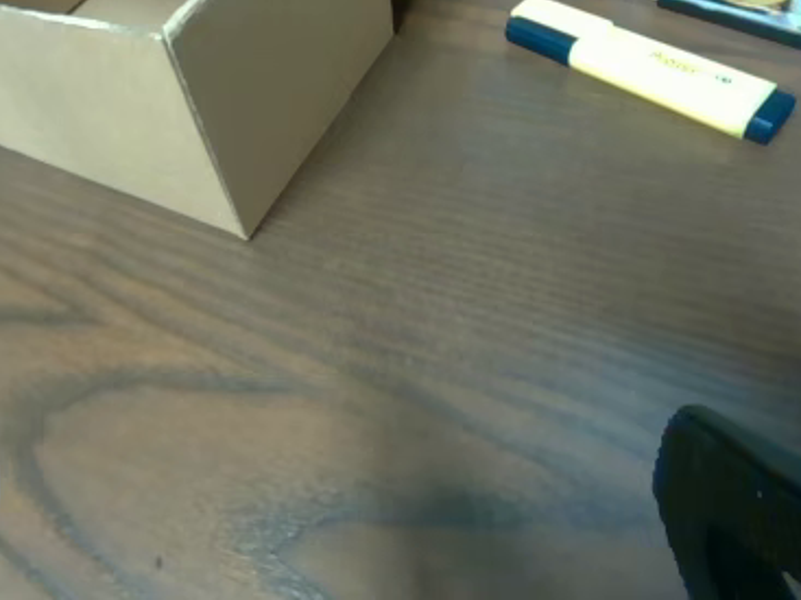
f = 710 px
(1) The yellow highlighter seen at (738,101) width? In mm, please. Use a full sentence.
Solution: The real-world width of the yellow highlighter seen at (738,101) is close to 22 millimetres.
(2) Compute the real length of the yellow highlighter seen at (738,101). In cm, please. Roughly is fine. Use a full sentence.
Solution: The physical length of the yellow highlighter seen at (738,101) comes to roughly 11 centimetres.
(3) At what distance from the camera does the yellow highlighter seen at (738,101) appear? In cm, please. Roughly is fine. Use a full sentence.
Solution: In camera coordinates, the yellow highlighter seen at (738,101) has a depth of 26 centimetres.
